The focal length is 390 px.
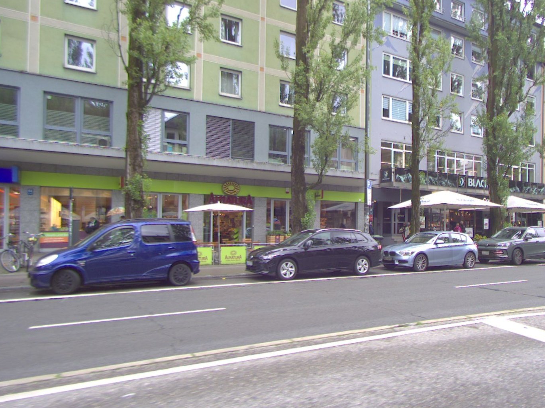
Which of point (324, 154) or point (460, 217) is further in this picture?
point (460, 217)

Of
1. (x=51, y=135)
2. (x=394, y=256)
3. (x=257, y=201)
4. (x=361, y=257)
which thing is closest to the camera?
(x=361, y=257)

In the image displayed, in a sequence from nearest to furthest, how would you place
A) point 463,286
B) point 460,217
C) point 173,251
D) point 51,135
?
point 463,286, point 173,251, point 51,135, point 460,217

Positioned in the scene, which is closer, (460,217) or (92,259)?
(92,259)

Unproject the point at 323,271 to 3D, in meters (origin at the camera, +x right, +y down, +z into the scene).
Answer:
(1.70, 2.16, 12.87)

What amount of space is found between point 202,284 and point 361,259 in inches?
205

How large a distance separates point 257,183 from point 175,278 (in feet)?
42.3

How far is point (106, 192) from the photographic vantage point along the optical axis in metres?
20.3

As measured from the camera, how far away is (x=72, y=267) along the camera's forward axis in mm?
9576

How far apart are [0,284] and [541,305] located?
12.0 m

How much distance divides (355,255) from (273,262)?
2.90 m

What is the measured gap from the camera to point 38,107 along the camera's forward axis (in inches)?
745

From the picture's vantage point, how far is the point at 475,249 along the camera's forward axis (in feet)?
48.5

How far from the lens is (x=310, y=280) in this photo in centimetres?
1063

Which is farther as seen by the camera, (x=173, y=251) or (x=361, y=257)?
(x=361, y=257)

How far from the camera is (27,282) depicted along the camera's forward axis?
10.5 m

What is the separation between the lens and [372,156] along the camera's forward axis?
2649cm

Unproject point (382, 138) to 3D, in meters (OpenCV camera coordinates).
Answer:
(7.72, -4.46, 27.10)

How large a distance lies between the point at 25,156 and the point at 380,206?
21730 mm

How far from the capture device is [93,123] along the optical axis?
65.0ft

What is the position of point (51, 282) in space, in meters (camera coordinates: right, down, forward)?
(-4.85, 1.69, 9.16)

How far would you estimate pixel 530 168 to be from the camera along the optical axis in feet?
112

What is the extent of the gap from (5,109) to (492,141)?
91.4ft
